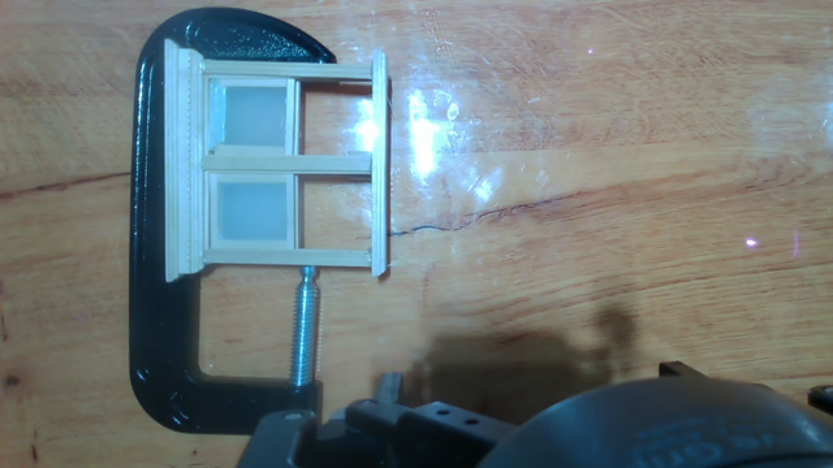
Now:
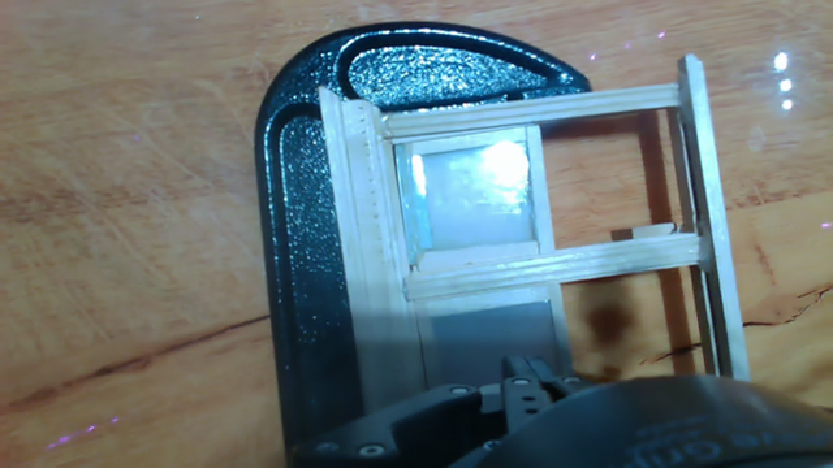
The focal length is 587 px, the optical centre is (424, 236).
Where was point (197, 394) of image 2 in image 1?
[89, 210]
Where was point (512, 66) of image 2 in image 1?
[293, 43]
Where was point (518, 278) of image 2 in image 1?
[269, 167]
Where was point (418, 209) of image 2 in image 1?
[219, 118]
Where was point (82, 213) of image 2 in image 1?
[40, 96]
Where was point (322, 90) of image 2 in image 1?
[166, 39]
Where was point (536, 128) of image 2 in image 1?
[293, 80]
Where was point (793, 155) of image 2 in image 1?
[477, 125]
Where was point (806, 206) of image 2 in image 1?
[480, 158]
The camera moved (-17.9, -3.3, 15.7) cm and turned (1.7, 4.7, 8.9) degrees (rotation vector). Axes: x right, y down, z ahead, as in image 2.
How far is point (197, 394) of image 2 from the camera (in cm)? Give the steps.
Same point in image 1: (89, 210)
Lens distortion: small
With the camera's turn undone = (89, 210) rotated by (-1.7, -4.7, -8.9) degrees = (23, 285)
Shift in x = 23 − 197 = -174 px
Pixels from centre = 23 − 424 = -401 px
Depth = (focal length × move right − pixels from centre × move ahead) ÷ shift = (587 × (-17.9) − (-401) × 15.7) ÷ (-174) = (-10507.3 − (-6295.7)) ÷ (-174) = -4211.6 ÷ (-174) = 24.2 cm
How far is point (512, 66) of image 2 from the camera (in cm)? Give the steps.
Same point in image 1: (293, 43)
Lens distortion: small
With the camera's turn undone = (293, 43) rotated by (-1.7, -4.7, -8.9) degrees = (215, 84)
Shift in x = 215 − 512 = -297 px
Pixels from centre = 215 − 424 = -209 px
Depth = (focal length × move right − pixels from centre × move ahead) ÷ shift = (587 × (-17.9) − (-209) × 15.7) ÷ (-297) = (-10507.3 − (-3281.3)) ÷ (-297) = -7226 ÷ (-297) = 24.3 cm
